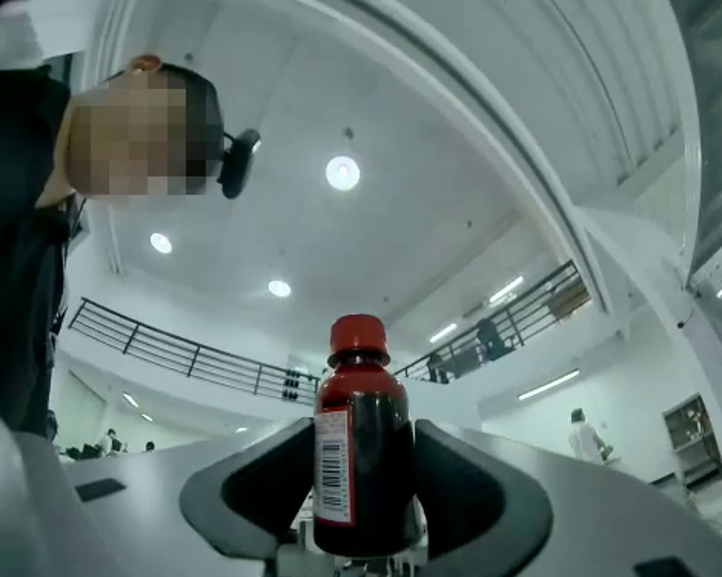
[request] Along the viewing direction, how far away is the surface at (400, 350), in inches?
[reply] approx. 358 in
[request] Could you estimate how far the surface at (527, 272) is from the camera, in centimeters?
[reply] approx. 639 cm
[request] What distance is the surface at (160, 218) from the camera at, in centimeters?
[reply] approx. 455 cm
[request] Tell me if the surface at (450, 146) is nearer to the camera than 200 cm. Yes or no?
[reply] no
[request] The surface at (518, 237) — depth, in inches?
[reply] approx. 217 in
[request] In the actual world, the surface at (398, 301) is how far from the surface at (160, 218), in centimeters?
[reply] approx. 684 cm
